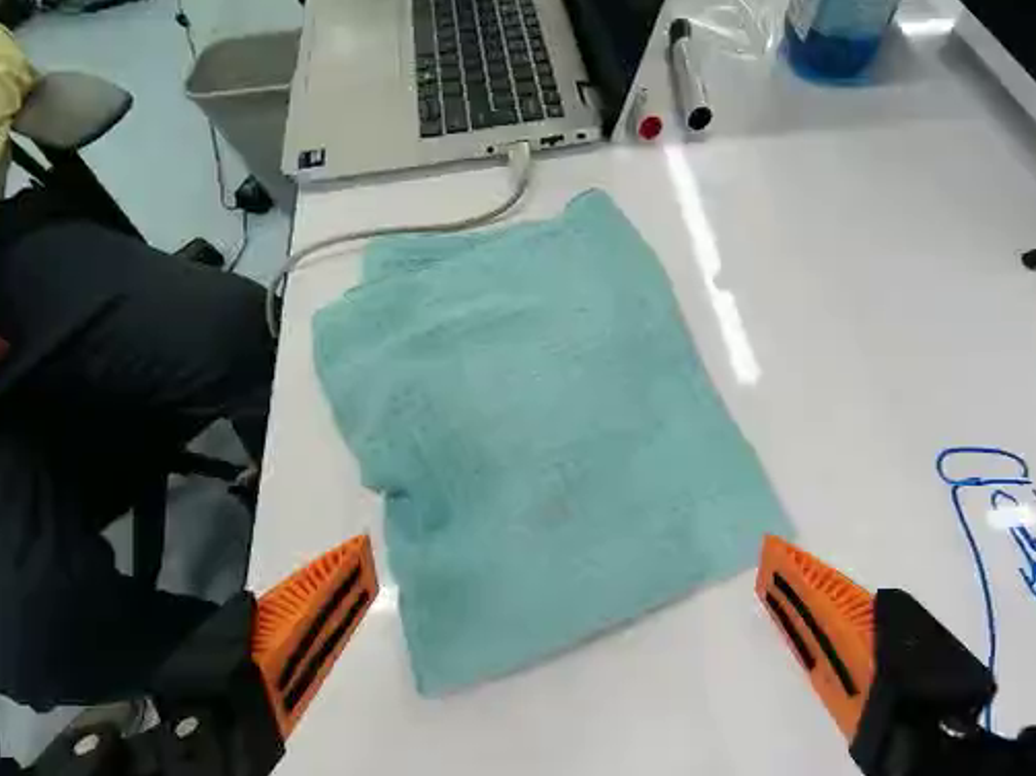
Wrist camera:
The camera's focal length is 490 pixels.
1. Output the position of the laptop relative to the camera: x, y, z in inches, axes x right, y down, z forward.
(-3.6, -11.9, 15.2)
